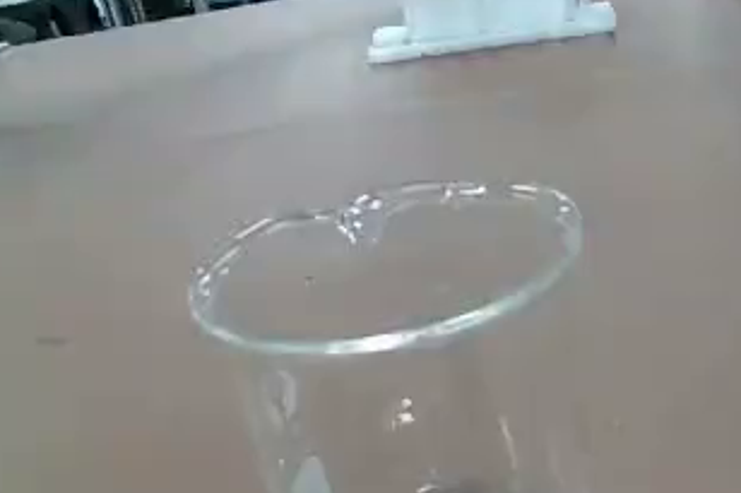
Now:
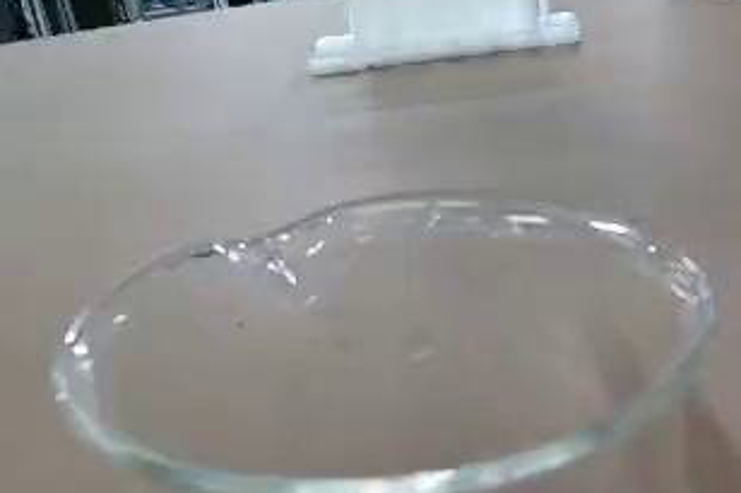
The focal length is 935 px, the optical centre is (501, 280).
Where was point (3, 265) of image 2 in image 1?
[112, 232]
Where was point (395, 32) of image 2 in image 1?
[446, 23]
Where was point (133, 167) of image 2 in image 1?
[214, 148]
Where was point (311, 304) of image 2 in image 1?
[371, 248]
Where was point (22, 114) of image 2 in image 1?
[112, 100]
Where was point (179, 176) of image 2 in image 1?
[255, 156]
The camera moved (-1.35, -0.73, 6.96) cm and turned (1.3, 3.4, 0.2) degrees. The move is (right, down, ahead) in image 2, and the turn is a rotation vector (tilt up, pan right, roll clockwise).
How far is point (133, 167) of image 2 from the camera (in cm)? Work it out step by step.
Same point in image 1: (214, 148)
Lens distortion: small
Without the rotation = (214, 148) rotated by (-1.3, -3.4, -0.2) degrees = (153, 168)
Disparity in x = 153 − 133 = 20 px
Pixels from centre = 153 − 501 = -348 px
Depth = (focal length × move right − pixels from centre × move ahead) / disparity = (935 × (-1.35) − (-348) × 6.96) / 20 = (-1262.25 − (-2422.08)) / 20 = 1159.83 / 20 = 58.0 cm
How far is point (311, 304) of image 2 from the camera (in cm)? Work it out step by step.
Same point in image 1: (371, 248)
Lens distortion: small
Without the rotation = (371, 248) rotated by (-1.3, -3.4, -0.2) degrees = (314, 270)
Disparity in y = 270 − 304 = -34 px
Pixels from centre = 270 − 280 = -10 px
Depth = (focal length × move down − pixels from centre × move ahead) / disparity = (935 × (-0.73) − (-10) × 6.96) / (-34) = (-682.55 − (-69.6)) / (-34) = -612.95 / (-34) = 18.0 cm
